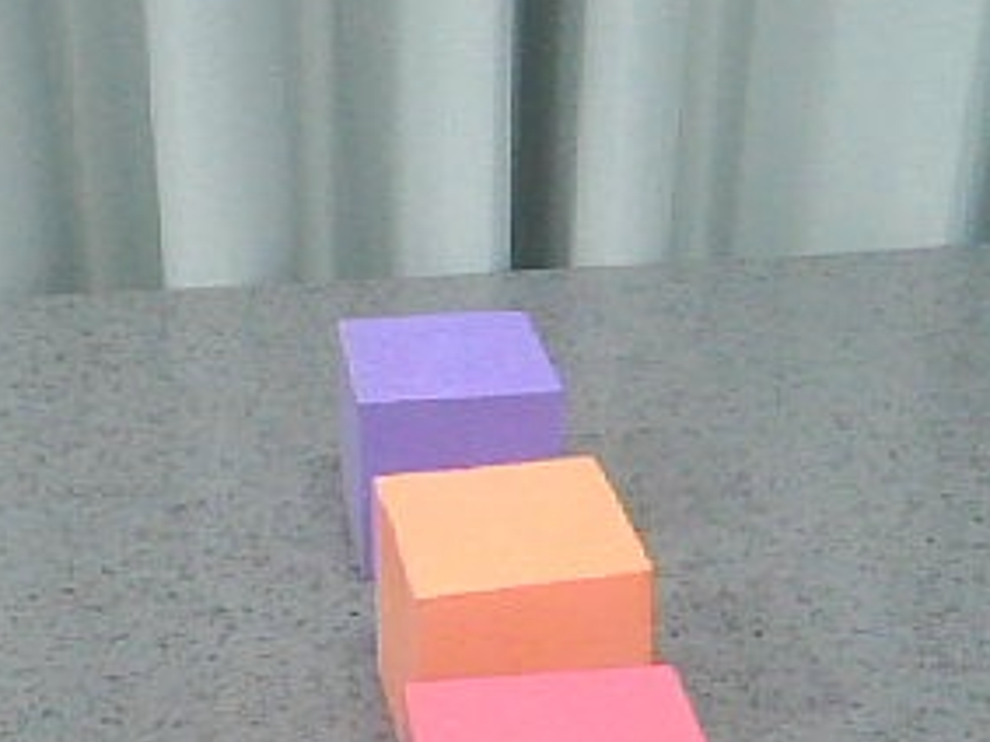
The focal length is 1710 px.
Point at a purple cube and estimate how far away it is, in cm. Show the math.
Position in the image: (456, 390)
Edge pixels: (345, 448), (565, 433)
Size in the image = sqrt((565 - 345)**2 + (448 - 433)**2) = 221 px
True size ~ 6.5 cm
Depth = focal length * true size / size in the image = 1710 * 6.5 / 221 = 50.3 cm
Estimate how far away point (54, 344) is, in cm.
65.6
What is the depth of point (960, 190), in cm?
76.4
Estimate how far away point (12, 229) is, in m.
0.702
